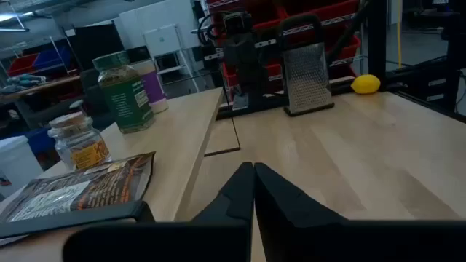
Input: How big is the sideways gap from the hand to the tiny jar at column 81, row 149, and which way? Give it in millimetres. No need to be exact.
Output: Around 163 mm left.
Input: How deep is the tiny jar at column 81, row 149 relative to the fingertips, in the gripper's pointing direction? Give it in millimetres. No need to be exact.
Output: That'd be 117 mm.
